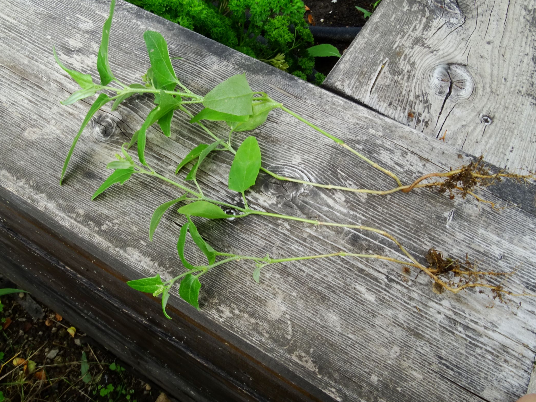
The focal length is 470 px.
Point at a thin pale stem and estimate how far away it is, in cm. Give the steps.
Location: (342, 143)
Edge pixels: (280, 106), (400, 182)
Apparent size = sqrt((400 - 280)^2 + (182 - 106)^2) = 142 px
True size ≈ 12.2 cm
Depth = focal length * true size / apparent size = 470 * 12.2 / 142 = 40.4 cm
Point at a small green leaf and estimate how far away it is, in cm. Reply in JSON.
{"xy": [105, 47], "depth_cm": 33.9}
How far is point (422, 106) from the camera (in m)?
0.437
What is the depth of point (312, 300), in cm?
36.2
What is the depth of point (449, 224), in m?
0.376
